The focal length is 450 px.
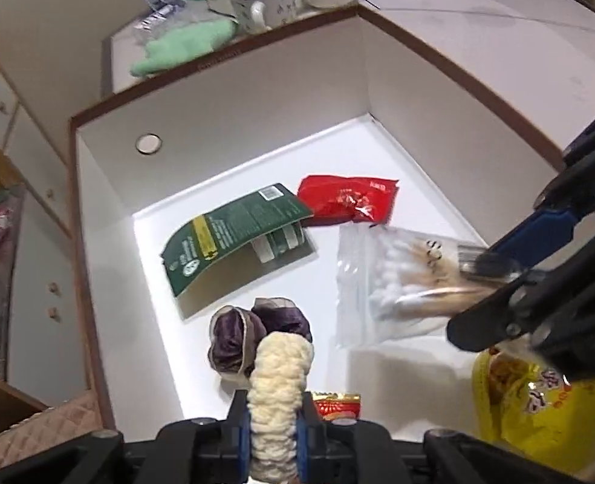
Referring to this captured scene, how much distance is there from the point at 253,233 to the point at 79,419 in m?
0.52

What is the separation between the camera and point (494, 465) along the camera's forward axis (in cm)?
7.7

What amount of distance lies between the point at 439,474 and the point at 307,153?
1.105 ft

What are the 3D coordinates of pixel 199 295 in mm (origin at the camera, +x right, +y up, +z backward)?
(-71, -38, -319)

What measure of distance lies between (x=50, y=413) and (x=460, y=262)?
2.305 feet

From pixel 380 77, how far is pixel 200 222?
0.19m

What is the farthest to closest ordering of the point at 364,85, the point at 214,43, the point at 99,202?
the point at 214,43
the point at 364,85
the point at 99,202

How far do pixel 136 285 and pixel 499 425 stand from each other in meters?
0.25

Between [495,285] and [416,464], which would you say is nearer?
[416,464]

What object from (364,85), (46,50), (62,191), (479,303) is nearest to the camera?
(479,303)

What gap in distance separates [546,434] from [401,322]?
100mm

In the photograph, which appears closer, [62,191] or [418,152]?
[418,152]

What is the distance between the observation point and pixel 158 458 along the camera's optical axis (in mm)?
77

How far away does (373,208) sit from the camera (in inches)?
12.75

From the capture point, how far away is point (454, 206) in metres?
0.33

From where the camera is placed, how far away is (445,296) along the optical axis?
16.5 cm

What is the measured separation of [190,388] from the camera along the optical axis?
27.6 cm

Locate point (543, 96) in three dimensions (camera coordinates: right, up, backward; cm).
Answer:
(25.8, 15.8, -40.5)

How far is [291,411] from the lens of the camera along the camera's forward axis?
12.1 centimetres

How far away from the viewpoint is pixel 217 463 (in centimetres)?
9.0

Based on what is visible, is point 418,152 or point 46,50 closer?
point 418,152

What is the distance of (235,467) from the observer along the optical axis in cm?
9.1

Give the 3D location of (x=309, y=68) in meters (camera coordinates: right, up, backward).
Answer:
(0.011, 0.142, -0.349)
